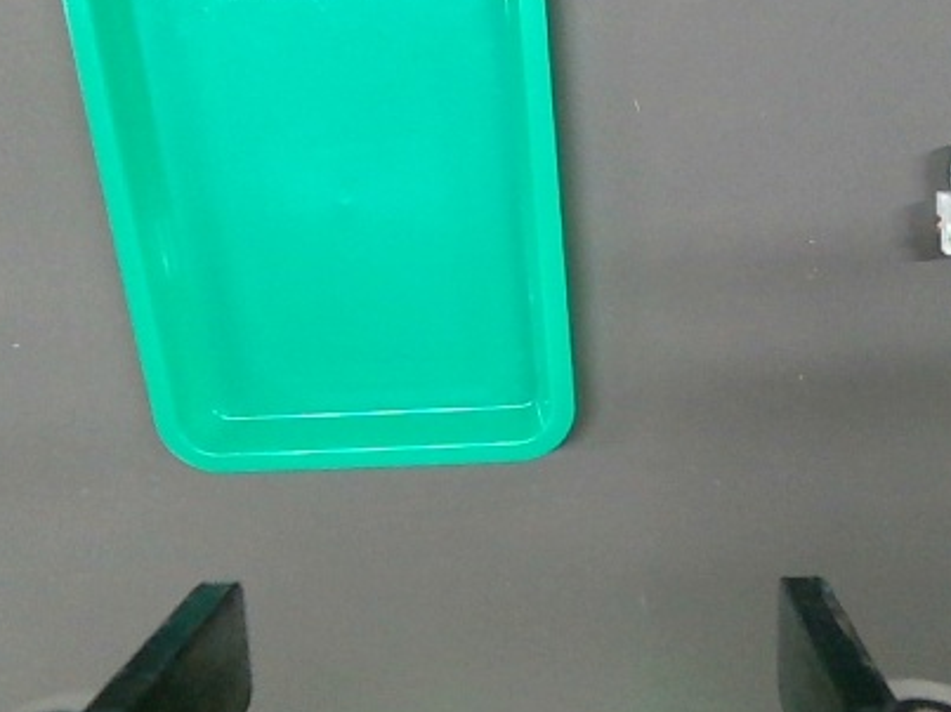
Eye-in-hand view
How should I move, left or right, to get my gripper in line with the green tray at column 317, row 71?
left
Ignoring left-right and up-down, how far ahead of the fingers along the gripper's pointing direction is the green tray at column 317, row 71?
385 mm
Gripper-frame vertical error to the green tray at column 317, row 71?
up by 160 mm
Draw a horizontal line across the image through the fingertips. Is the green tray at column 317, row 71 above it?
yes
